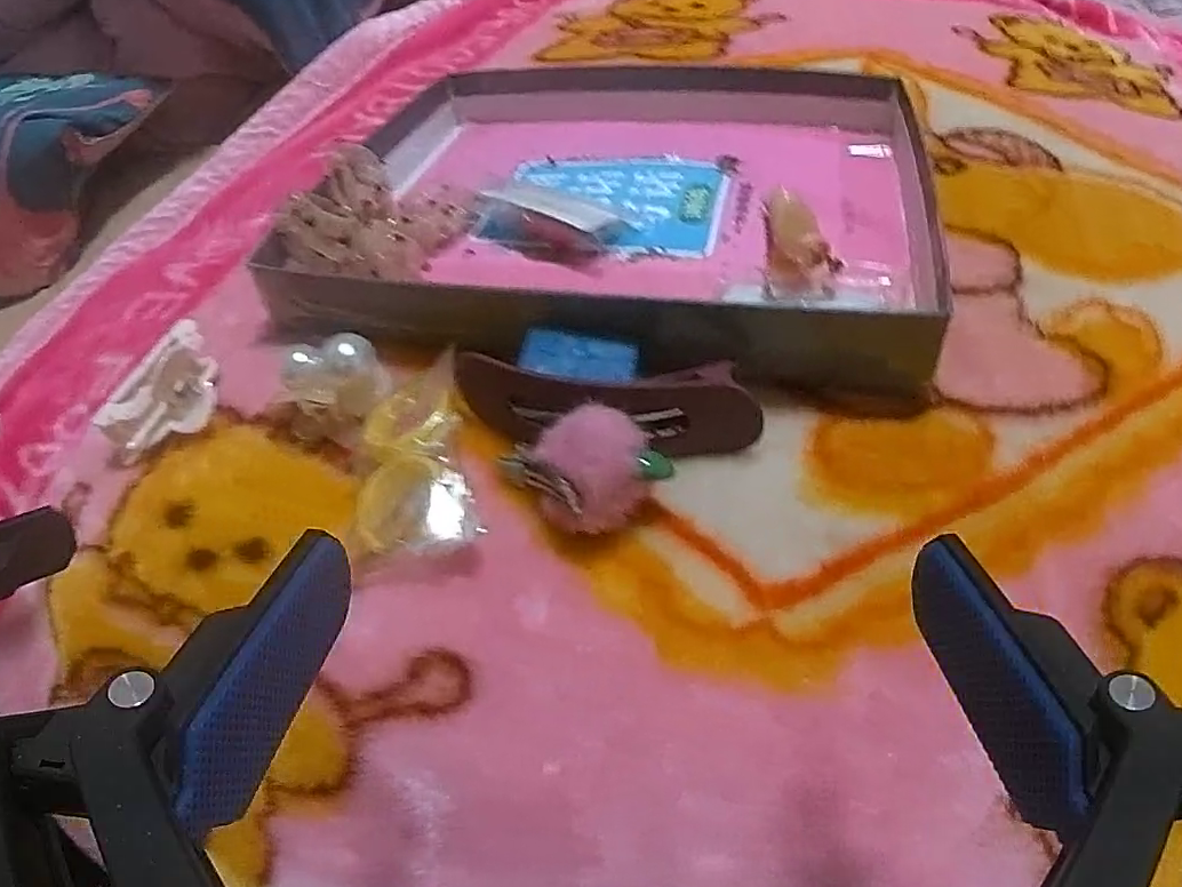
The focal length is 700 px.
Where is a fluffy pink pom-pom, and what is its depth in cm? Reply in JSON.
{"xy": [595, 445], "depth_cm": 20.6}
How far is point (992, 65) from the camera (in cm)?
47.7
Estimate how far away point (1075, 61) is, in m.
0.484
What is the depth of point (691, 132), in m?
0.417
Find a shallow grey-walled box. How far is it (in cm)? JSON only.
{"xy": [780, 342], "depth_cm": 24.4}
